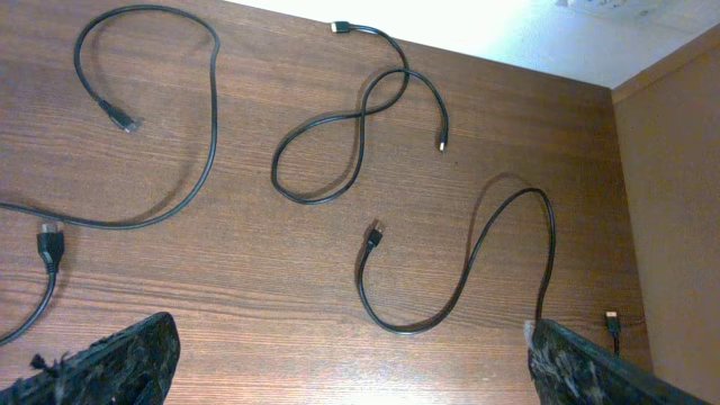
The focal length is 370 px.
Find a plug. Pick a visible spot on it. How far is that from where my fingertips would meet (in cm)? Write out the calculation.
Where the fingertips would meet: pixel (356, 336), depth ~ 9.5 cm
Plug: pixel (51, 237), depth ~ 37.3 cm
Forward = object depth - fingertip depth = 37.3 - 9.5 = 27.8 cm
Right of the fingertips ~ -31.5 cm
Down from the fingertips ~ 0.3 cm
Straight-line distance = sqrt(forward**2 + right**2 + down**2) = sqrt(27.8**2 + (-31.5)**2 + 0.3**2) = 42.0 cm
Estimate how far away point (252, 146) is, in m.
0.464
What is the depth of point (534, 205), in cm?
55.1
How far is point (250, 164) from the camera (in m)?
0.457
